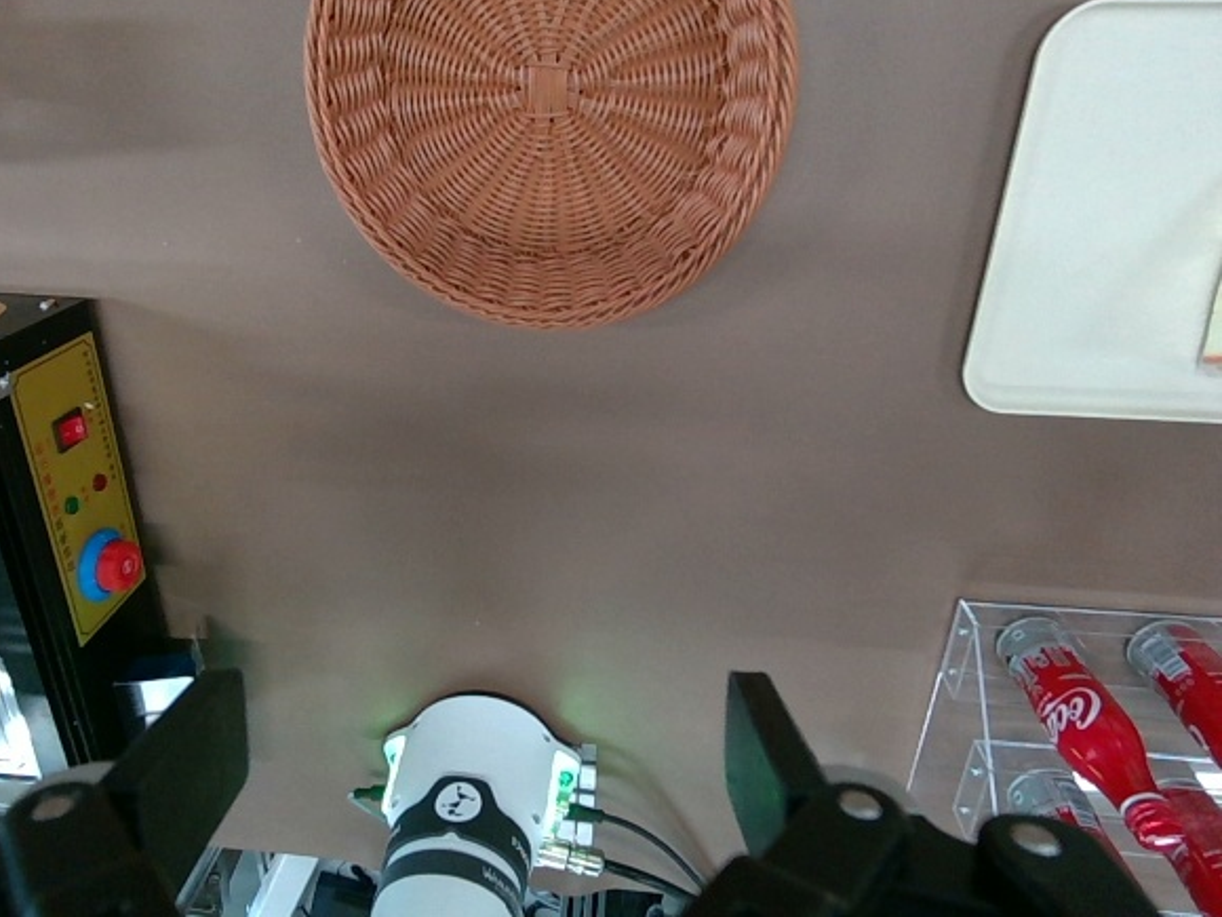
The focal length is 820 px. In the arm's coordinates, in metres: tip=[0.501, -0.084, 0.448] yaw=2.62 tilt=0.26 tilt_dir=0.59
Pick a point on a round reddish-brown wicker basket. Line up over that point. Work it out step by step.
Round reddish-brown wicker basket: pixel (555, 85)
Going straight down, the gripper lands at: (605, 251)
Gap right in the image: about -0.034 m
Gap up in the image: about 0.106 m
Image right, in the arm's axes = (cos(yaw), sin(yaw)) = (cos(2.62), sin(2.62)) = (-0.867, 0.498)
Image up, in the arm's axes = (-sin(yaw), cos(yaw)) = (-0.498, -0.867)
Move = gap right * image right + gap up * image up = -0.034 * (-0.867, 0.498) + 0.106 * (-0.498, -0.867) = (-0.023, -0.109) m
Goal = tip + move = (0.501, -0.084) + (-0.023, -0.109) = (0.478, -0.193) m
Length of the move = sqrt((-0.023)^2 + (-0.109)^2) = 0.111 m
Lined up before moving (within 0.02 m)? 0.111 >= 0.02, so no
